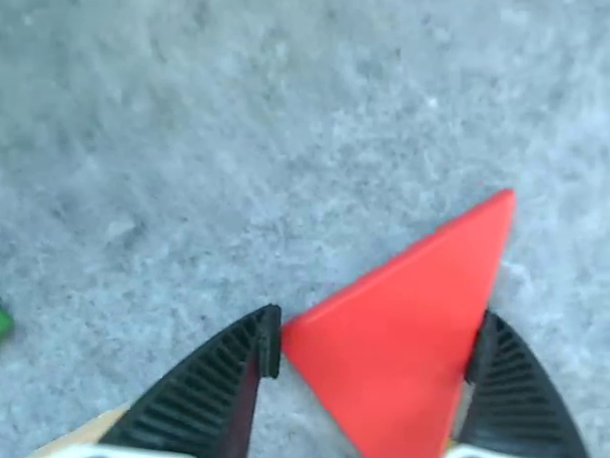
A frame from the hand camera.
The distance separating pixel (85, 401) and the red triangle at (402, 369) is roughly 9.9 centimetres.
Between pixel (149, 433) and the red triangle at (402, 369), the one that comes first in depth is pixel (149, 433).
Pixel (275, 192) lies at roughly 11.5 centimetres from the camera.
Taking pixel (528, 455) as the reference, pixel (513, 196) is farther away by 2.7 centimetres.
